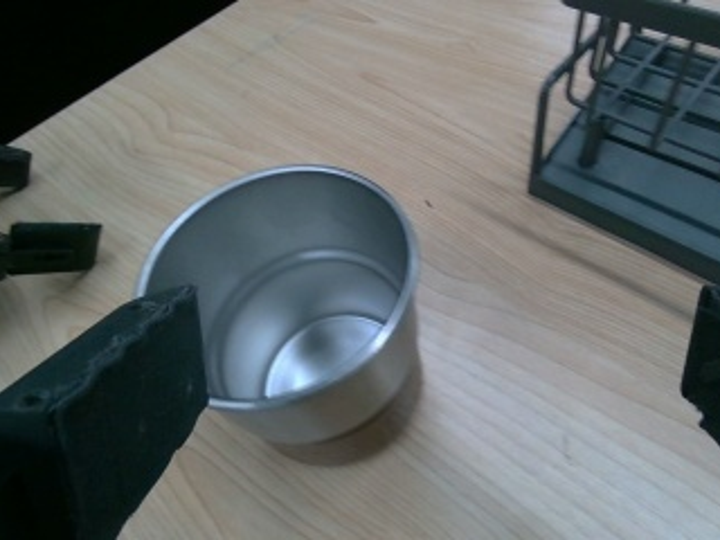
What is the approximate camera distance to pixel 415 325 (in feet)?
0.470

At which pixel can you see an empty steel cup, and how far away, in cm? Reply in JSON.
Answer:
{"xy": [298, 300], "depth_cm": 20.1}

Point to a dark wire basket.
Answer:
(716, 147)

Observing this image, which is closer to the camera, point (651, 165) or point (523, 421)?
point (523, 421)

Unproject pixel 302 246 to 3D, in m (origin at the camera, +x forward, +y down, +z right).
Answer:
(0.182, -0.009, -0.021)

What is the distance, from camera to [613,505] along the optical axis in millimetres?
157

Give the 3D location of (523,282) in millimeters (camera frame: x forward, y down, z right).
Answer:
(212, 6, 73)

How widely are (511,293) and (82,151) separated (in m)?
0.285

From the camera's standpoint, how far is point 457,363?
0.197m

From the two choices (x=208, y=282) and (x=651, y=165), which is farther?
(x=651, y=165)

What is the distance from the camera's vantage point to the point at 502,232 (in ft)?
0.751

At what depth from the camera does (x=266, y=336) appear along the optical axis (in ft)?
0.656

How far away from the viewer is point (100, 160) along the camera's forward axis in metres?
0.319

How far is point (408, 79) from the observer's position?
310 millimetres

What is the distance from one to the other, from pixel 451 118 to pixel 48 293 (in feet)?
0.771

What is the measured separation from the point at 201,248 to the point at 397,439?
99 millimetres

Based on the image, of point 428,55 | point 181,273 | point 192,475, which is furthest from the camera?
point 428,55

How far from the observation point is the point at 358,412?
141mm
